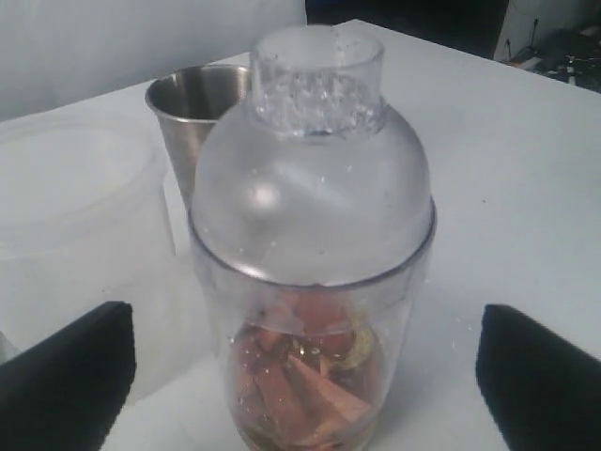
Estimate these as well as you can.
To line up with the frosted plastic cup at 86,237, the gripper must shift left.
